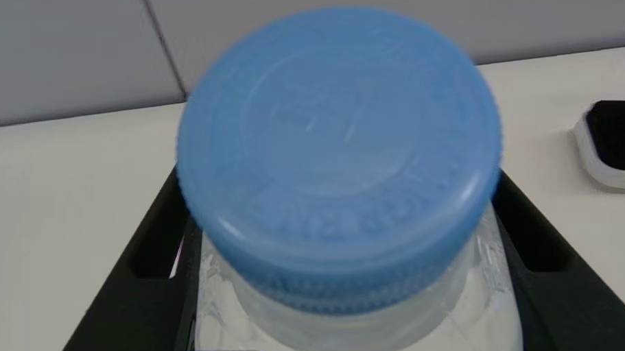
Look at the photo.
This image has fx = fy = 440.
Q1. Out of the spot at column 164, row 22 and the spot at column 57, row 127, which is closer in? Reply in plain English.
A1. It looks like the spot at column 164, row 22 is nearer.

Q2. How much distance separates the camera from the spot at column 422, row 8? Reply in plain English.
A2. About 35.3 centimetres from the camera.

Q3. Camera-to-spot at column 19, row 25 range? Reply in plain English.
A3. The camera is 32.8 centimetres from the spot at column 19, row 25.

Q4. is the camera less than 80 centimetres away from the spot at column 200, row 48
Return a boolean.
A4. true

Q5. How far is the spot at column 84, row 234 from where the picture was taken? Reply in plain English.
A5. 32.9 centimetres or so.

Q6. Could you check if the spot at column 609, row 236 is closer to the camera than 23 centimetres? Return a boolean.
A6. false

